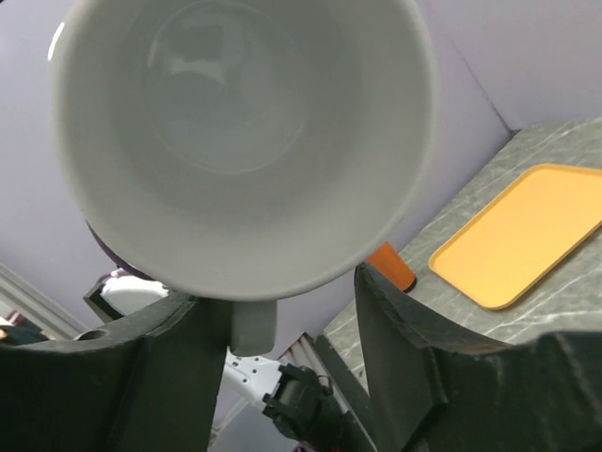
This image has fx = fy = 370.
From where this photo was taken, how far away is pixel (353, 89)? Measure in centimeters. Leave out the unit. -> 11.6
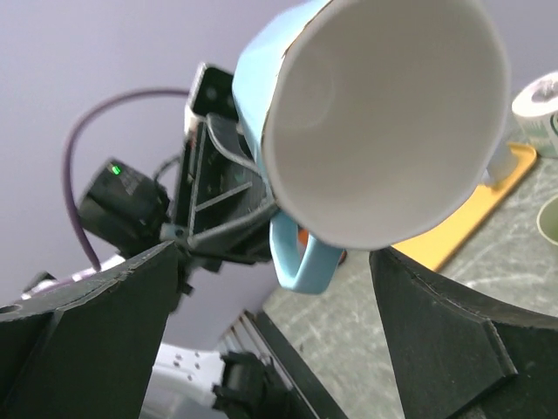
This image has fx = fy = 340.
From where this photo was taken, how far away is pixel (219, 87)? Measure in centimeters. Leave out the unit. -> 27.1
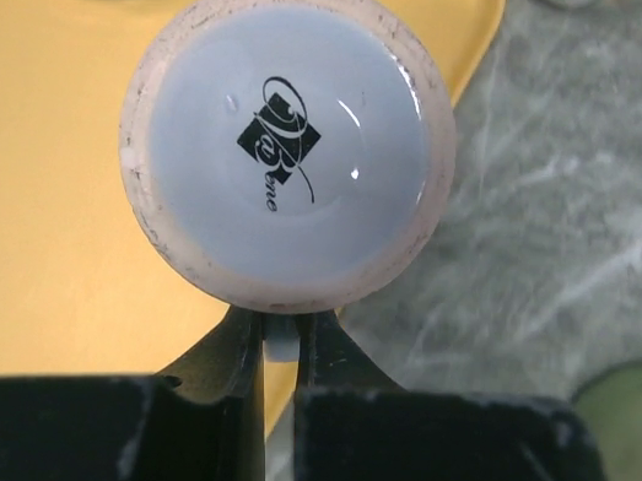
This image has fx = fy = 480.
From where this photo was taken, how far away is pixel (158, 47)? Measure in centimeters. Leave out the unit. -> 9.1
